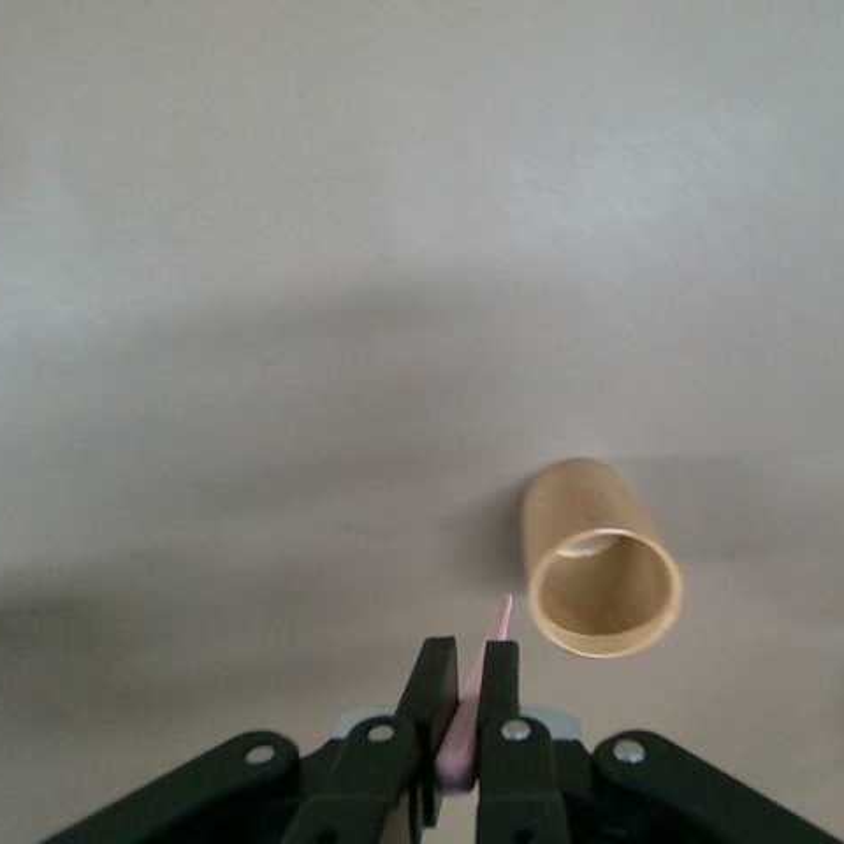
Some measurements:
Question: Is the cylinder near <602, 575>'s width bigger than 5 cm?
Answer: Yep.

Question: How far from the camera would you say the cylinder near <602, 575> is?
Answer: It's 449 mm away.

